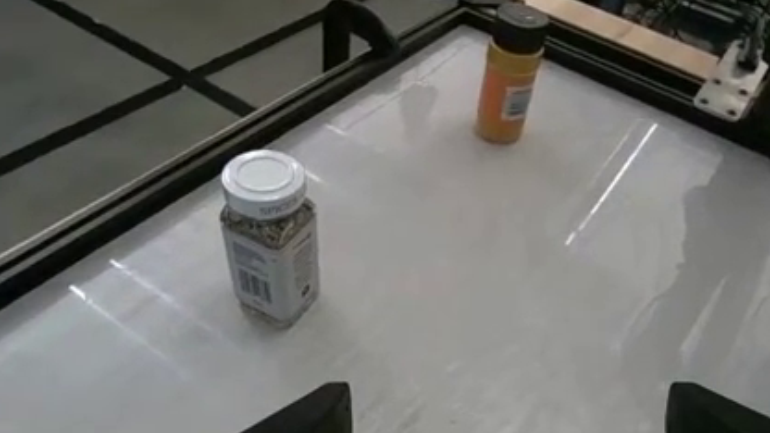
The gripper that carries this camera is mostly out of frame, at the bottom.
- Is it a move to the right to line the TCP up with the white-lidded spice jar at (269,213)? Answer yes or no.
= no
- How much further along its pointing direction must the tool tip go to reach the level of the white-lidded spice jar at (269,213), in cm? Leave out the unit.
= 22.4
